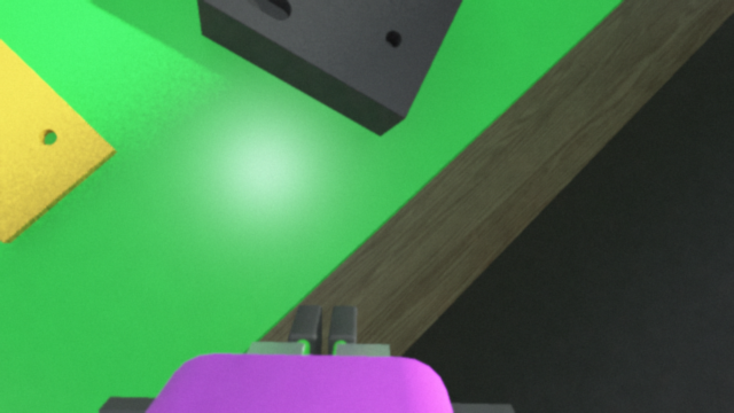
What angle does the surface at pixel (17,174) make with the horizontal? 0°
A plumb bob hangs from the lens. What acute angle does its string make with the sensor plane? 74°
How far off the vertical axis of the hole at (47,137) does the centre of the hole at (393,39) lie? 23 centimeters
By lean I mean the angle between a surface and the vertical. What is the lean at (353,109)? 0°
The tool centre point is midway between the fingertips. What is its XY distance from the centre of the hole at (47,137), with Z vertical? 18 centimeters
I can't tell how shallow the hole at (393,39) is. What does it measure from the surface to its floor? 2 centimeters
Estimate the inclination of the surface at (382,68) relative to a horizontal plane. 0°
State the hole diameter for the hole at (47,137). 1 centimeter
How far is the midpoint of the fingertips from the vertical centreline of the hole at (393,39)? 19 centimeters
